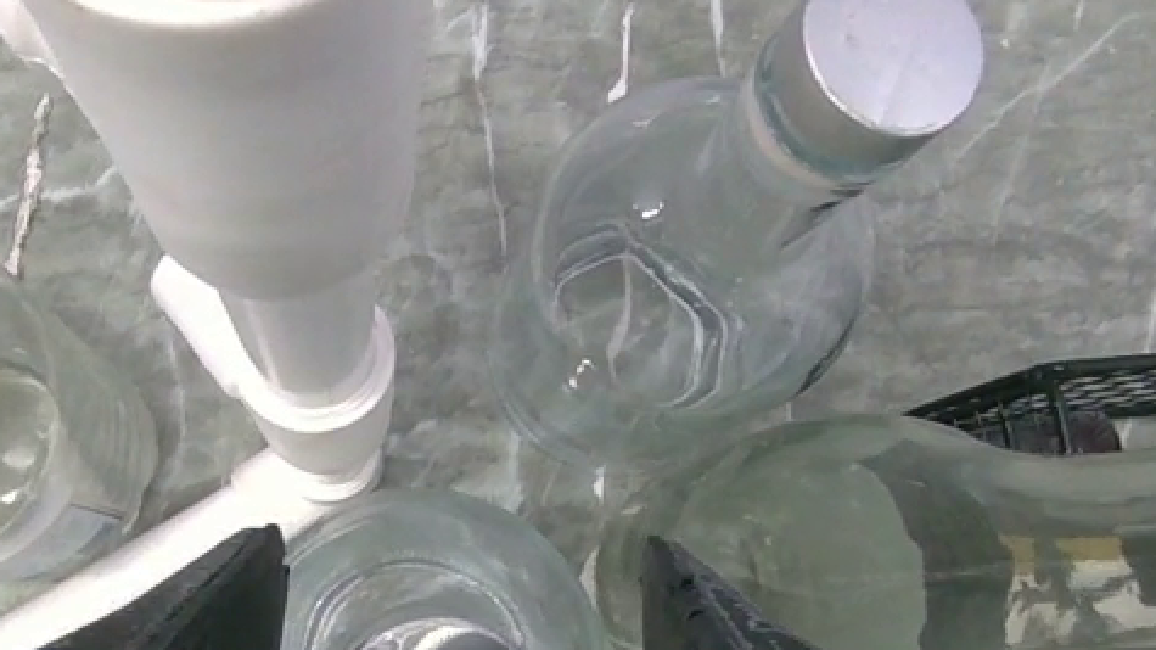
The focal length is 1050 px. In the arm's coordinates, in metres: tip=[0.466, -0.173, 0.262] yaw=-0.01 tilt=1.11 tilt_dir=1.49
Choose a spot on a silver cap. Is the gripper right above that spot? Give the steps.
Silver cap: at (870, 62)
Going straight down, the gripper lands at: (455, 565)
Error right in the image ≈ 0.065 m
Error up in the image ≈ 0.082 m
Image right, in the arm's axes = (cos(yaw), sin(yaw)) = (cos(-0.01), sin(-0.01)) = (1.000, -0.010)
Image up, in the arm's axes = (-sin(yaw), cos(yaw)) = (0.010, 1.000)
Move = error right · image right + error up · image up = 0.065 · (1.000, -0.010) + 0.082 · (0.010, 1.000) = (0.066, 0.081) m
Target = tip + move = (0.466, -0.173) + (0.066, 0.081) = (0.532, -0.092) m
Length of the move = √(0.066² + 0.081²) = 0.104 m
Lined up (within 0.02 m)? 0.104 ≥ 0.02, so no
